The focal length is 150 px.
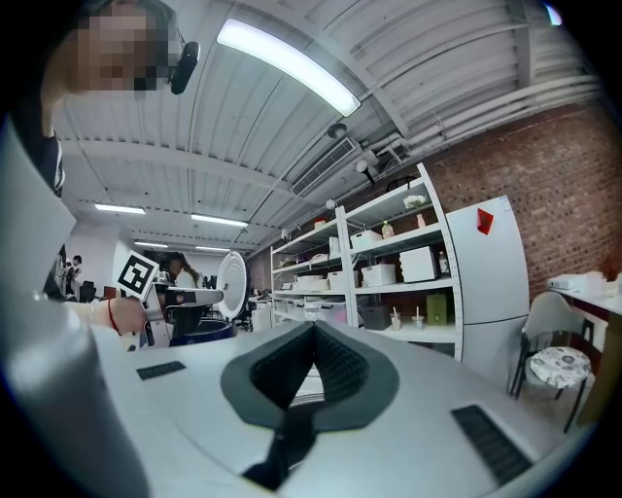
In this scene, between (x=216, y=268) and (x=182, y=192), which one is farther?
(x=216, y=268)

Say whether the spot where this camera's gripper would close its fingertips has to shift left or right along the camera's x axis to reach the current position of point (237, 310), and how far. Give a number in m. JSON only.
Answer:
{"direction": "left", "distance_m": 0.265}

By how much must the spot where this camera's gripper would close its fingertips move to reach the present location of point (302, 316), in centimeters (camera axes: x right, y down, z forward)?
(-15.5, 88.1, 187.3)

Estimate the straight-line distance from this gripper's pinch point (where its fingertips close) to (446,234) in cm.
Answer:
121.5

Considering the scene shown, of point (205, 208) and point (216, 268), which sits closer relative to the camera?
point (205, 208)

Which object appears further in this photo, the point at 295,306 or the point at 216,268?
the point at 216,268

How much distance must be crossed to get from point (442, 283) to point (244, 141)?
8.264ft

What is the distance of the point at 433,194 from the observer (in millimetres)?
912

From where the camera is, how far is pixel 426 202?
1.349 metres

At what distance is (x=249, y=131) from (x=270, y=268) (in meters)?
3.876

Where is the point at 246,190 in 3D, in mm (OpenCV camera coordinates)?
(-1263, -1130, 2488)

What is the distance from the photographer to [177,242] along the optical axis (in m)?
4.123

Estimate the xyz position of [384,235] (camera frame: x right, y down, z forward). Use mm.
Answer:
(673, -143, 1329)

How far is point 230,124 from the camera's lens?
124.8 cm

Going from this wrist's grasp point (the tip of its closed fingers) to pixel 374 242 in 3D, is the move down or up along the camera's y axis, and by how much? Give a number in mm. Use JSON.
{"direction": "up", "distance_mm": 129}

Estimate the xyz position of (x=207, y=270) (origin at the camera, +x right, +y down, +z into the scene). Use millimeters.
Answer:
(-4528, 856, 5422)

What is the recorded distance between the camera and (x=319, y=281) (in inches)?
72.95

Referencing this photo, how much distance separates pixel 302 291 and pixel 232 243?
4365mm

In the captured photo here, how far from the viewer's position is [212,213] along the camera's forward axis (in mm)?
3069

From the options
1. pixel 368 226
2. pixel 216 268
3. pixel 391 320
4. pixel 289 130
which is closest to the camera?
pixel 391 320

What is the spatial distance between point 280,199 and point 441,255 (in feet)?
9.401

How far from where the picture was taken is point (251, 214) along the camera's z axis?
3.390 m

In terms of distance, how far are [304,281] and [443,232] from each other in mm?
1704

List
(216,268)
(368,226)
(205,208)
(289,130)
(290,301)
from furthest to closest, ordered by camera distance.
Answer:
(216,268)
(205,208)
(290,301)
(368,226)
(289,130)

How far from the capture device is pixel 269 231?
454.1cm

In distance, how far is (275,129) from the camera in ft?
4.689

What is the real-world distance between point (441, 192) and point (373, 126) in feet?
3.726
